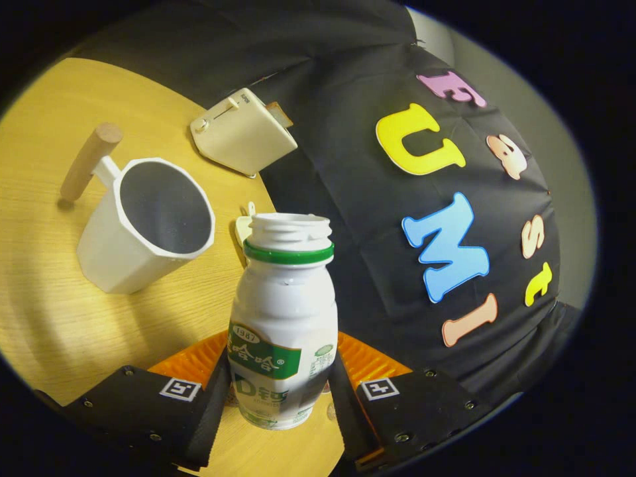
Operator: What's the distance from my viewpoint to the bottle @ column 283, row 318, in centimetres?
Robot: 8.2 centimetres
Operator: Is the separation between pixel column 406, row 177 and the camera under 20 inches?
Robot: no
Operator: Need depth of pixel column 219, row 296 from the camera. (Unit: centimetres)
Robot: 25.1 centimetres
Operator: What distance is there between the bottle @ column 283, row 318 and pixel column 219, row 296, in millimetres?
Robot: 208 millimetres
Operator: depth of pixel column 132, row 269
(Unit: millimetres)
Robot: 92 millimetres
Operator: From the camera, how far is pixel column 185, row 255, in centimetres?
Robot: 10.3 centimetres
